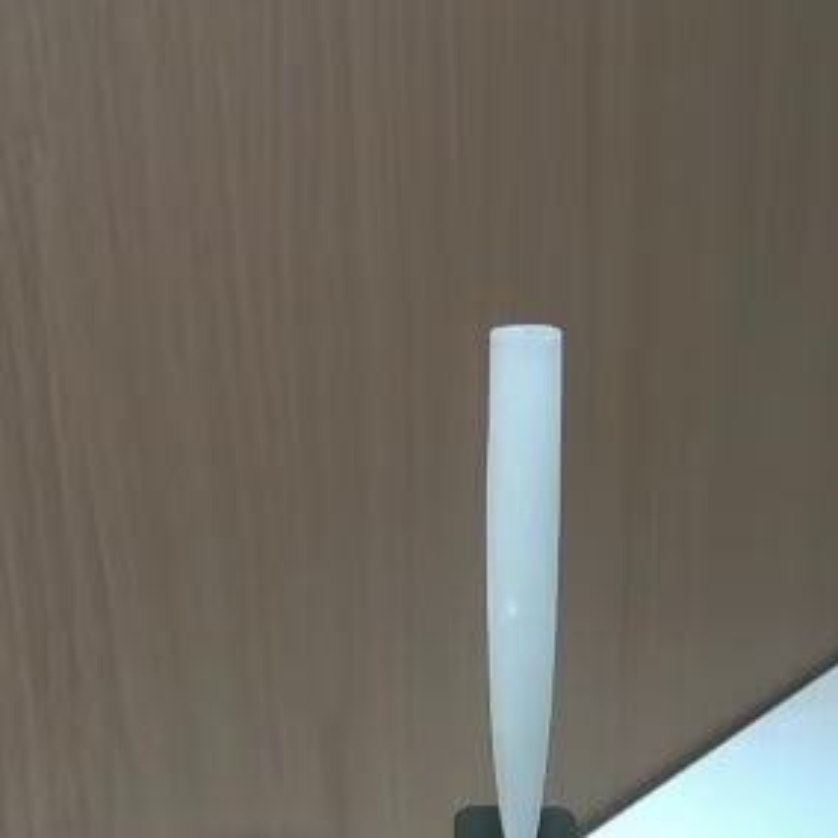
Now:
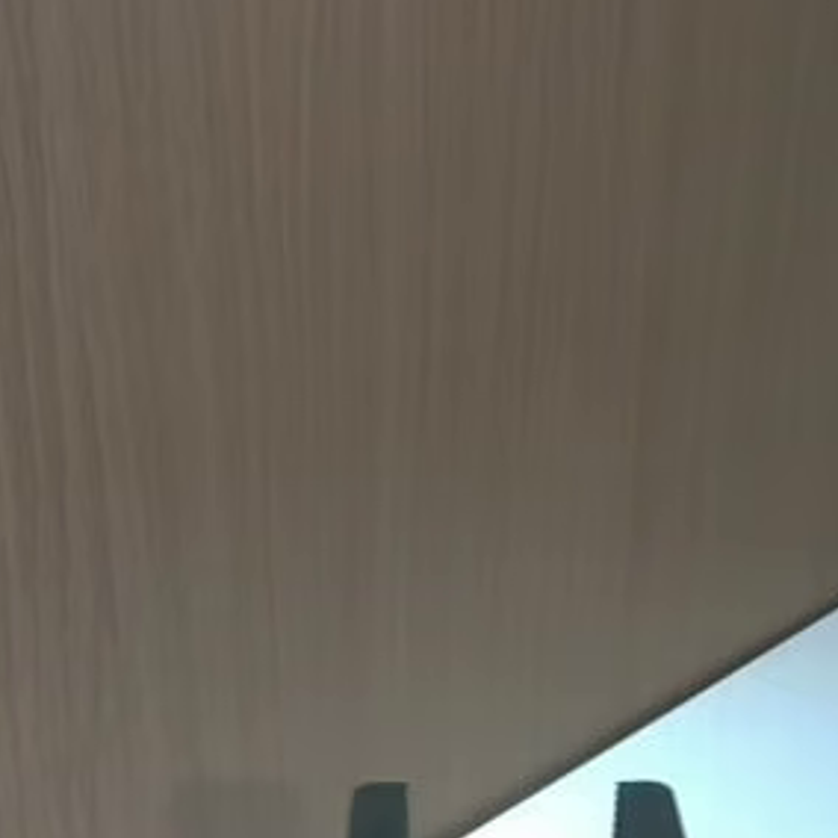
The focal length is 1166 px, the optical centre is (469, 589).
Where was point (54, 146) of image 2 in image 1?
[55, 299]
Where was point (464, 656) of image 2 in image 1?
[463, 736]
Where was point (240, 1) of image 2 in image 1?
[224, 153]
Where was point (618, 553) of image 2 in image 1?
[611, 627]
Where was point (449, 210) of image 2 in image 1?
[430, 322]
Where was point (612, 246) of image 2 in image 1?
[590, 340]
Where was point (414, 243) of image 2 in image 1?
[397, 355]
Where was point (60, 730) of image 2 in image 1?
[75, 831]
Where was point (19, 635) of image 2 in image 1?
[33, 746]
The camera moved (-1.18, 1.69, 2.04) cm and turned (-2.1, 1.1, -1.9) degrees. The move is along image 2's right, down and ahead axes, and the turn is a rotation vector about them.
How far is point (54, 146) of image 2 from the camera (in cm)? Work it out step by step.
Same point in image 1: (55, 299)
Lens distortion: small
With the camera's turn undone = (55, 299) rotated by (2.1, -1.1, 1.9) degrees = (36, 237)
Disparity in y = 237 - 146 = 91 px
Pixels from centre = 237 - 589 = -352 px
Depth = (focal length * move down - pixels from centre * move ahead) / disparity = (1166 * 1.69 - (-352) * 2.04) / 91 = (1970.54 - (-718.08)) / 91 = 2688.62 / 91 = 29.5 cm
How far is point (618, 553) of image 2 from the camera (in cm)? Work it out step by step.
Same point in image 1: (611, 627)
Lens distortion: small
With the camera's turn undone = (611, 627) rotated by (2.1, -1.1, 1.9) degrees = (588, 589)
Disparity in y = 589 - 553 = 36 px
Pixels from centre = 589 - 589 = 0 px
Depth = (focal length * move down - pixels from centre * move ahead) / disparity = (1166 * 1.69 - 0 * 2.04) / 36 = (1970.54 - 0) / 36 = 1970.54 / 36 = 54.7 cm
